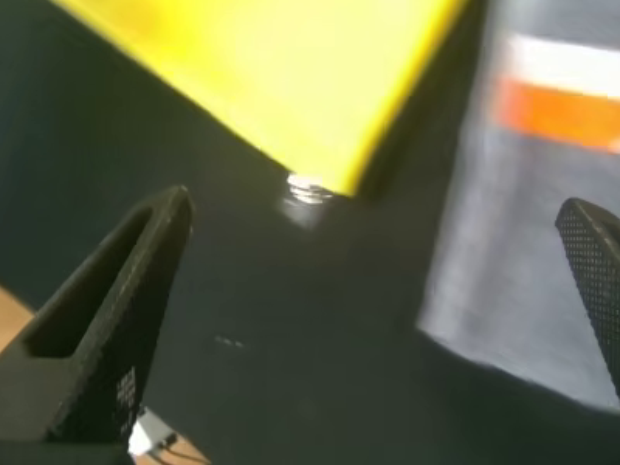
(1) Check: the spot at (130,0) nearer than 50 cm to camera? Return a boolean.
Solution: True
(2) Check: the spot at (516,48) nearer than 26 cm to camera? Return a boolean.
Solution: True
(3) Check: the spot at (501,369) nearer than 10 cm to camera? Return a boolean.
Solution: False
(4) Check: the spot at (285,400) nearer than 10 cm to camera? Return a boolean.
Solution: False
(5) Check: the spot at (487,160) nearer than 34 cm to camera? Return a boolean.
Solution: True
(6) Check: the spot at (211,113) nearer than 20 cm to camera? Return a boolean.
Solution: False
